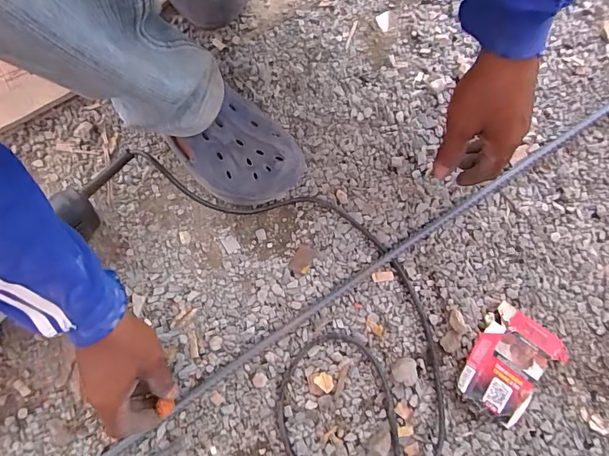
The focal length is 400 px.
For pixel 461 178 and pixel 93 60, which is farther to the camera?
pixel 461 178

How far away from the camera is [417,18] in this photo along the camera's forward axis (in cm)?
53.0

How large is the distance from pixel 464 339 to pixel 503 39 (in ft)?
0.978

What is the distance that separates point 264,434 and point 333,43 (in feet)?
1.584

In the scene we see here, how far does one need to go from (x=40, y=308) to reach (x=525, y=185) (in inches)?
20.16

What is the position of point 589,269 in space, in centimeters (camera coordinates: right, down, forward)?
(32.3, 4.7, 45.9)

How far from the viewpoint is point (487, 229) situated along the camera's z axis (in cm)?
47.0

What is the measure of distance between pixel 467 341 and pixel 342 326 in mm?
136

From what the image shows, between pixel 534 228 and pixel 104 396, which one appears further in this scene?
pixel 534 228

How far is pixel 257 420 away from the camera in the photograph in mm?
444

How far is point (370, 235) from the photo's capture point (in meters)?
0.471

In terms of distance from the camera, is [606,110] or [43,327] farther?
[606,110]

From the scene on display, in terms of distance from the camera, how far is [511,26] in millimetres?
302

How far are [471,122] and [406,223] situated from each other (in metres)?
0.153

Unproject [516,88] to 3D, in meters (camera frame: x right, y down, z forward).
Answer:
(0.172, -0.113, 0.329)

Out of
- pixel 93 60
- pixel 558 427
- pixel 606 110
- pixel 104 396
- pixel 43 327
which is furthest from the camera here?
pixel 606 110

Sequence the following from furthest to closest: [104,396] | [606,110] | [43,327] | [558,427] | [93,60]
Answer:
[606,110] > [558,427] > [104,396] > [43,327] > [93,60]

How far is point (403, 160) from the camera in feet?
1.628

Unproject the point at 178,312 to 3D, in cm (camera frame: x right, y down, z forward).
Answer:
(-14.4, 9.7, 46.2)

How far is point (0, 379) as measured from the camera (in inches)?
18.01

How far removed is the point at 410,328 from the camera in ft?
1.489

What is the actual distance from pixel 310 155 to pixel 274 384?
271 mm

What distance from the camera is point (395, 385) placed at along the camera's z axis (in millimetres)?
441
